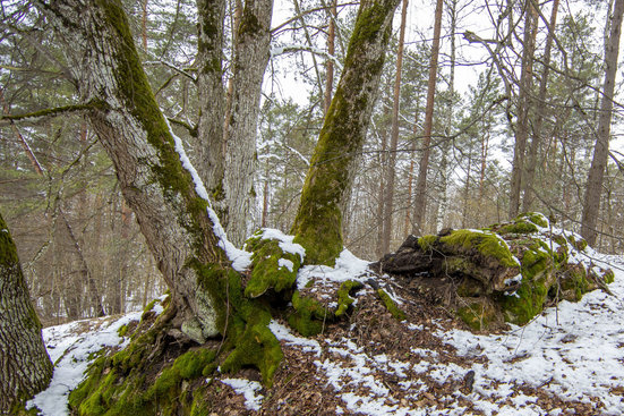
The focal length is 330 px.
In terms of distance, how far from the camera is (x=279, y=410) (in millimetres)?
2247

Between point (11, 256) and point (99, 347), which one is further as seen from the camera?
point (99, 347)

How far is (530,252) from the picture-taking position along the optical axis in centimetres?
333

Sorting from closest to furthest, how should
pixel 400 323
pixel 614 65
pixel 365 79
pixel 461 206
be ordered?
pixel 400 323
pixel 365 79
pixel 614 65
pixel 461 206

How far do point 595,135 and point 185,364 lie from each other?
3.14 meters

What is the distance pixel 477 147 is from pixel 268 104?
10.6 metres

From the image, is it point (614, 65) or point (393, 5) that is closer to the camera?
point (393, 5)

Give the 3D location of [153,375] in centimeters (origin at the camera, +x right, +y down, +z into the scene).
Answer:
(-133, 141, 288)

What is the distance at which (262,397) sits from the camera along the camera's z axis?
95.6 inches

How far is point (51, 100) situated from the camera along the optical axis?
191 inches

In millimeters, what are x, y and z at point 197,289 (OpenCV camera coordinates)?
(-960, 681, 2838)

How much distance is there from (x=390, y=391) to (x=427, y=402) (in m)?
0.24

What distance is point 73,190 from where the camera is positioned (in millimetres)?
5689

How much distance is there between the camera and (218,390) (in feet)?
8.39

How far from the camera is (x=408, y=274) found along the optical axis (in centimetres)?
363

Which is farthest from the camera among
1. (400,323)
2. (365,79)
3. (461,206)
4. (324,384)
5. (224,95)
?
(461,206)

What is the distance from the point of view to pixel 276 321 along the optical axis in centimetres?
303

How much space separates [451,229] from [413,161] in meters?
7.51

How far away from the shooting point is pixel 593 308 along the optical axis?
3.31 m

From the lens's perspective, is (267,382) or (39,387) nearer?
(267,382)

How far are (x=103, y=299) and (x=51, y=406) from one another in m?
10.3

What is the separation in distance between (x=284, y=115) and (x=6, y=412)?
1080 centimetres

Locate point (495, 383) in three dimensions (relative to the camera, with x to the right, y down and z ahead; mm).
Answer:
(1228, 1170, 2254)
